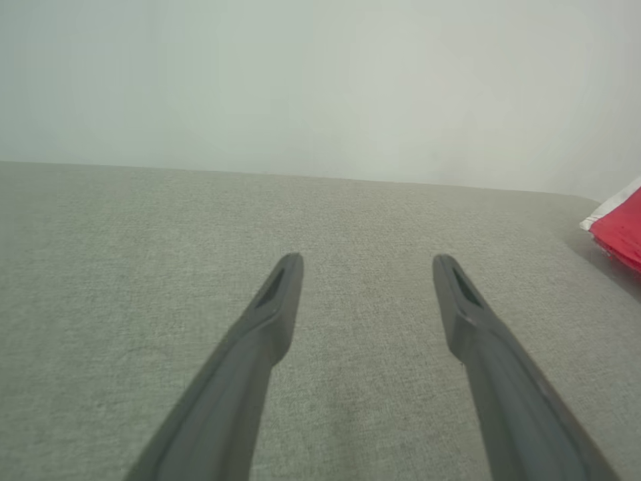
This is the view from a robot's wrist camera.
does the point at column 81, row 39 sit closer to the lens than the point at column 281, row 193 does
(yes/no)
no
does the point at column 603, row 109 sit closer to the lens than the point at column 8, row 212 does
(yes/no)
no
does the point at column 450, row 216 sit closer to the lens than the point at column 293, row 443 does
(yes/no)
no
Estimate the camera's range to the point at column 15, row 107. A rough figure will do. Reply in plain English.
Roughly 47 centimetres from the viewpoint.
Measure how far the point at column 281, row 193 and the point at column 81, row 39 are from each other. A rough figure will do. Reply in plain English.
About 36 centimetres.
